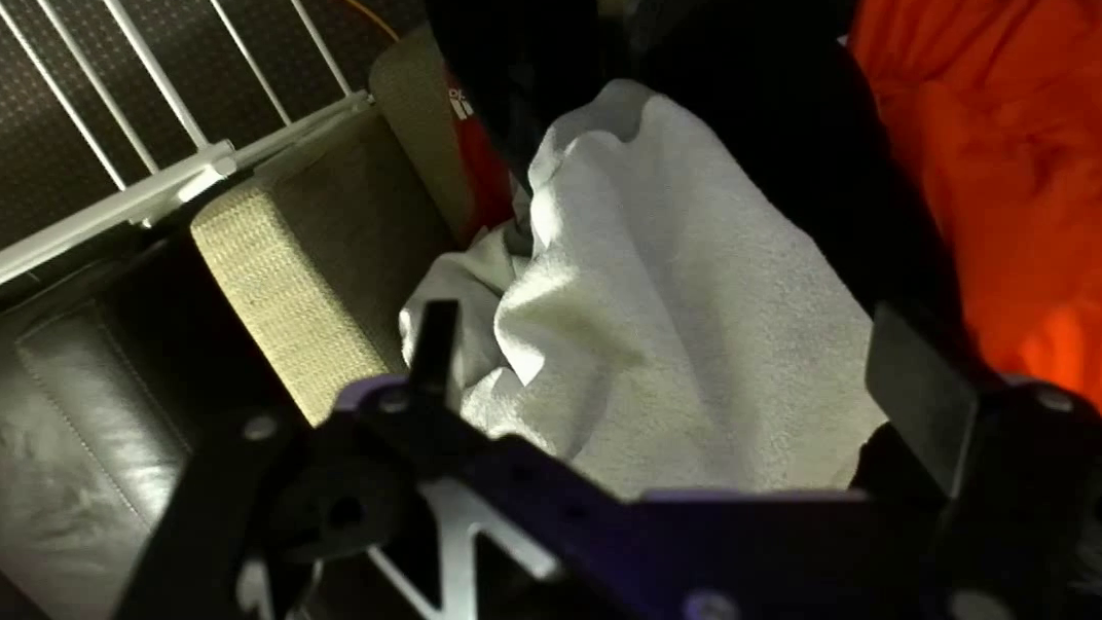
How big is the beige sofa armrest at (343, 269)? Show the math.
Actual size ≈ 21.3 cm
Edges: (273, 158), (401, 360)
Apparent size = √((401 − 273)² + (360 − 158)²) = 239 px
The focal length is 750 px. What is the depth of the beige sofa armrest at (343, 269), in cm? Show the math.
Distance = focal length × actual size ÷ apparent size = 750 × 21.3 ÷ 239 = 66.8 cm
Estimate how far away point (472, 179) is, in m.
0.81
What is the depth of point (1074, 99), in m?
0.45
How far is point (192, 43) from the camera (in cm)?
127.0
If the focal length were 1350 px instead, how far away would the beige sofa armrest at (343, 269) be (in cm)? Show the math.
Distance = focal length × actual size ÷ apparent size = 1350 × 21.3 ÷ 239 = 120.3 cm
